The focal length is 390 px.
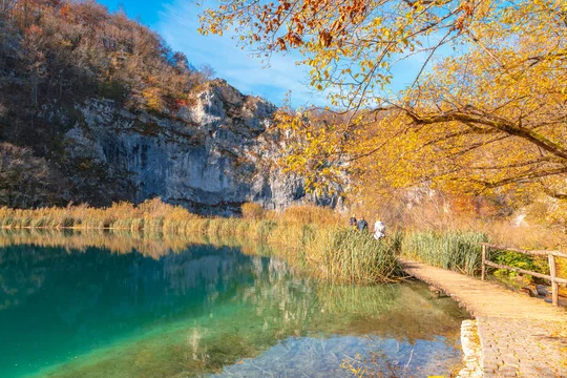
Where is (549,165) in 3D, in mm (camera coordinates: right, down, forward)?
(3733, -332, 5489)

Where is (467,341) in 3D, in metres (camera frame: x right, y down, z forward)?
(2.27, 1.88, 4.81)

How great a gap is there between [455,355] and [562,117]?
318 cm

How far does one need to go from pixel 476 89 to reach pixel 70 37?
51.9 meters

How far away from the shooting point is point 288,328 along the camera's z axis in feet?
20.6

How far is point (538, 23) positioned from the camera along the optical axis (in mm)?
5253

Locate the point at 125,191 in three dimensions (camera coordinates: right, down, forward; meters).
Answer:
(-14.66, 0.24, 35.37)

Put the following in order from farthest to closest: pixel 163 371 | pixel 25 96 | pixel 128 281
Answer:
pixel 25 96 → pixel 128 281 → pixel 163 371

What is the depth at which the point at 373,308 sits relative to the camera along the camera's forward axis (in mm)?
7428

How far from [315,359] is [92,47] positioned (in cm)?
5058

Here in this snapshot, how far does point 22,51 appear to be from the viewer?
124ft

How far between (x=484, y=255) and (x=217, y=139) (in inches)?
1471

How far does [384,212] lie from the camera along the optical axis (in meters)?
18.7

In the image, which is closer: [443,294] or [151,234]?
[443,294]

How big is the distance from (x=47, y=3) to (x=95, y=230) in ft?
144

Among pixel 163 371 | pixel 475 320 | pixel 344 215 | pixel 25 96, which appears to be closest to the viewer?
pixel 163 371

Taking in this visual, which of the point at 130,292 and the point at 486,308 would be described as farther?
the point at 130,292

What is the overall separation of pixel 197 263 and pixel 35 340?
8211 millimetres

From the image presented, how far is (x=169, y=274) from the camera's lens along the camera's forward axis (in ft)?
38.2

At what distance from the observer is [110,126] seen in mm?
38246

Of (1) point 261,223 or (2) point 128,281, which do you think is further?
(1) point 261,223

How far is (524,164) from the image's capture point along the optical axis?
4.09m

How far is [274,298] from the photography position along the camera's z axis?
846 centimetres
